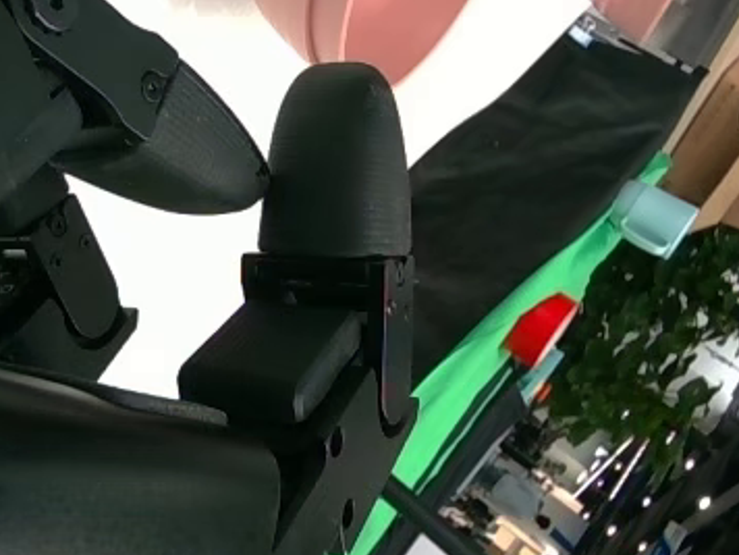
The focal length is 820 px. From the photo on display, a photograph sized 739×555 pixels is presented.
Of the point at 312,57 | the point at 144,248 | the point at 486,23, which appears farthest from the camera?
the point at 486,23

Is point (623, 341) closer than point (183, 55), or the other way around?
point (183, 55)

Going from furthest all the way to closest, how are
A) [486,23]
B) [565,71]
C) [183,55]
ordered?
[565,71] > [486,23] > [183,55]

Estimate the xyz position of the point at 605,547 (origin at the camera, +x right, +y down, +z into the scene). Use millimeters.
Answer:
(1467, 1689, 5287)

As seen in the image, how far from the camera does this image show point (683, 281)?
3.75 meters

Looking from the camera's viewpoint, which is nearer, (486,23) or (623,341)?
(486,23)

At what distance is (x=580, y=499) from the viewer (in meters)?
5.01

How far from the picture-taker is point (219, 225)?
424 mm

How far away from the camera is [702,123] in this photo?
75.08 inches

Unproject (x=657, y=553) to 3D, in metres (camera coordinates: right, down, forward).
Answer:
(1.765, 1.703, 5.227)

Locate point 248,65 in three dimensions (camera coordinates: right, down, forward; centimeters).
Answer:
(-5.3, -9.2, 35.1)

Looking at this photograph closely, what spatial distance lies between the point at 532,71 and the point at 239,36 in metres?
0.69

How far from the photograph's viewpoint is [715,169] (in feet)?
6.37

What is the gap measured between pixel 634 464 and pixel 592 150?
4.33 metres

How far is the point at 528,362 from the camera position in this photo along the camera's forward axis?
3.434 ft

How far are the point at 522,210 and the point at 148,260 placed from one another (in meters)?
0.59

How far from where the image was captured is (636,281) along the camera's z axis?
372.3cm

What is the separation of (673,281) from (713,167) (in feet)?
6.16

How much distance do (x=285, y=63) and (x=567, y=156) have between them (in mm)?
648

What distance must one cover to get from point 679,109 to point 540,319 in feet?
1.09

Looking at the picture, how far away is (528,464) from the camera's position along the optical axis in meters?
4.71

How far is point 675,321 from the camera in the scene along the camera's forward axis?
3730 millimetres
